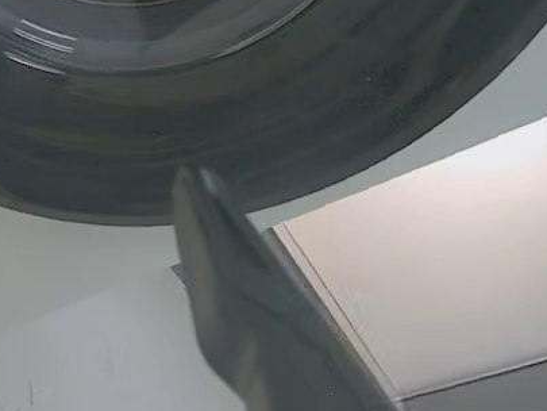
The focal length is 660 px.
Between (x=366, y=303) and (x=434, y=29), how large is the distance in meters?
1.558

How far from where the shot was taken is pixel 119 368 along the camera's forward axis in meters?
1.029

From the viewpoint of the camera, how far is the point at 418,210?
5.622 feet

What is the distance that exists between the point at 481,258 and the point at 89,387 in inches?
44.36

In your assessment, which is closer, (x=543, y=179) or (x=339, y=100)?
(x=339, y=100)

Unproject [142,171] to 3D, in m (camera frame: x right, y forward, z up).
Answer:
(-0.081, 0.421, 0.020)

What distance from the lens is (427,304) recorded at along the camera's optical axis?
1.889m

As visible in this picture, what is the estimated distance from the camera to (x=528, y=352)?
1971mm

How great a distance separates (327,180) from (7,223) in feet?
0.797

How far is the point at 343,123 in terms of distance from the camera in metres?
0.411

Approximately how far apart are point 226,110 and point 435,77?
11.4 centimetres

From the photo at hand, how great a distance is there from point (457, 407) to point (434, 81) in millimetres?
1785

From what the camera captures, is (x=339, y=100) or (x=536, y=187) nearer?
(x=339, y=100)

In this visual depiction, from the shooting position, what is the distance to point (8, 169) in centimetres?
40.5

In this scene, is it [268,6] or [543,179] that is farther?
[543,179]

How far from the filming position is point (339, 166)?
423 mm

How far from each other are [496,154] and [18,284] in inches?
50.63

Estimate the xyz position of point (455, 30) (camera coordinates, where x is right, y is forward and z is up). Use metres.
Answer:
(0.093, 0.381, 0.093)

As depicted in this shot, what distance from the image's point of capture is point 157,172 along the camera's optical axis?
42.1cm

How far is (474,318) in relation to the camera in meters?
1.915

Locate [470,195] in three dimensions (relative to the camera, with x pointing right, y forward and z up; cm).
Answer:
(42.2, 168.8, 3.0)
